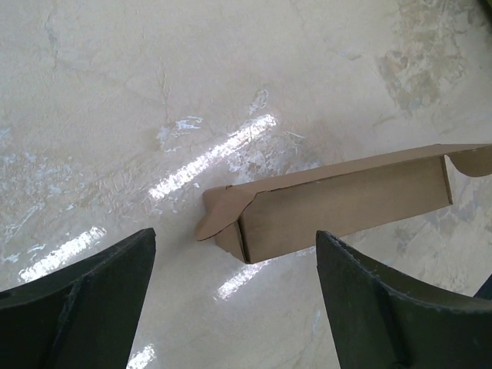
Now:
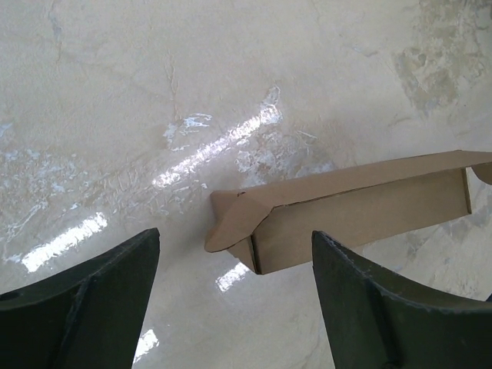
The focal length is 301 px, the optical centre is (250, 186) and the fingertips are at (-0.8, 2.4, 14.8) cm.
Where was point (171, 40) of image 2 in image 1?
[163, 47]
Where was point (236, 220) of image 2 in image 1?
[223, 209]
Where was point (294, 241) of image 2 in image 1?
[282, 230]
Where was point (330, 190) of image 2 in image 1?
[311, 178]
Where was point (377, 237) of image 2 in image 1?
[362, 227]
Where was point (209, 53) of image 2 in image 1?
[199, 59]
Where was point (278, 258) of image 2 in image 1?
[266, 247]
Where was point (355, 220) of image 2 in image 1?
[340, 210]
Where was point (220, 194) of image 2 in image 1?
[211, 191]
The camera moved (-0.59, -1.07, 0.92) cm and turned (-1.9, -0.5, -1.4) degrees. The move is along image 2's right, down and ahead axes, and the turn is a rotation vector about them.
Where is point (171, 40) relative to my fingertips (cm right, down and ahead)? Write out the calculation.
Same point in image 1: (163, 47)
Lens distortion: small
Without the rotation = (163, 47) rotated by (1.9, 0.5, 1.4) degrees = (168, 33)
Parallax in y = 33 − 40 = -7 px, too small to triangulate
Estimated depth ≈ 26.6 cm
Right of the camera ≈ -7.1 cm
Down from the camera ≈ -13.1 cm
From the fingertips = (right, down, depth) − fingertips = (-7.1, -13.1, 26.6) − (-0.8, 2.4, 14.8) = (-6.3, -15.5, 11.8) cm
If I closed now, would that point be between the fingertips? no
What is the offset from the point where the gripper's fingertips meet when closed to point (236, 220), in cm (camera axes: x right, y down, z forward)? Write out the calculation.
Same point in image 1: (223, 209)
Lens distortion: small
Without the rotation = (223, 209) rotated by (1.9, 0.5, 1.4) degrees = (225, 198)
Parallax in y = 198 − 220 = -22 px
Pixels from centre = 198 − 186 = 12 px
Depth = (focal length × move down − pixels from centre × move ahead) / parallax = (301 × (-1.07) − 12 × 0.92) / (-22) = (-322.07 − 11.04) / (-22) = -333.11 / (-22) = 15.1 cm
Right of the camera = (x − centre x) × depth / focal length = (236 − 250) × 15.1 / 301 = -0.7 cm
Down from the camera = (y − centre y) × depth / focal length = (220 − 186) × 15.1 / 301 = 1.7 cm
From the fingertips = (right, down, depth) − fingertips = (-0.7, 1.7, 15.1) − (-0.8, 2.4, 14.8) = (0.1, -0.7, 0.3) cm
If I closed now, would that point be between the fingertips? maybe
